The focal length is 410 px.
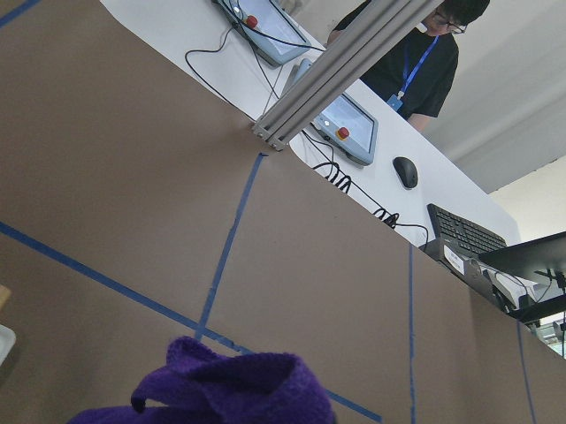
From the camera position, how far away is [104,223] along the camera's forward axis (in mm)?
496

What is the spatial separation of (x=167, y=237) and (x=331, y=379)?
0.313 m

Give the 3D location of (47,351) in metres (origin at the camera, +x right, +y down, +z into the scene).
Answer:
(-0.230, 0.133, 0.400)

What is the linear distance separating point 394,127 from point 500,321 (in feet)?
2.232

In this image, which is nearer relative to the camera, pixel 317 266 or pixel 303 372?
pixel 303 372

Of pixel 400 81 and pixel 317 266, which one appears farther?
pixel 400 81

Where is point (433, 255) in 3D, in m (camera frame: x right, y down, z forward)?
(0.390, 0.107, 1.066)

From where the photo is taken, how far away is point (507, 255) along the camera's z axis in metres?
0.981

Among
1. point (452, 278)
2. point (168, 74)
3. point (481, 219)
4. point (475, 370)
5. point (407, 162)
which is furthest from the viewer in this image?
point (481, 219)

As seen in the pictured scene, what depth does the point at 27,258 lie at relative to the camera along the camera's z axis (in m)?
0.427

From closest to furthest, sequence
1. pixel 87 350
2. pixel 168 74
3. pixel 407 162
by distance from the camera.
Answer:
pixel 87 350
pixel 168 74
pixel 407 162

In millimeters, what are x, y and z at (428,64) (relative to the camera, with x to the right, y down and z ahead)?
(575, -594, 1629)

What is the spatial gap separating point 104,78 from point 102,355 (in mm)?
389

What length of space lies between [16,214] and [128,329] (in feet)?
0.568

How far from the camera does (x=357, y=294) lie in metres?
0.725

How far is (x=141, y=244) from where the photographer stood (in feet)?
1.686

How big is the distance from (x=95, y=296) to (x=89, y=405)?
0.111 m

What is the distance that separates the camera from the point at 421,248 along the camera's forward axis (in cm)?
111.0

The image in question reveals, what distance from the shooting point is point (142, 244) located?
0.515m

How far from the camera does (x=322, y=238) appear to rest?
736 millimetres

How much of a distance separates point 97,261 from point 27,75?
26.1cm

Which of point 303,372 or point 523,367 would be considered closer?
point 303,372

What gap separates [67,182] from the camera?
0.491m
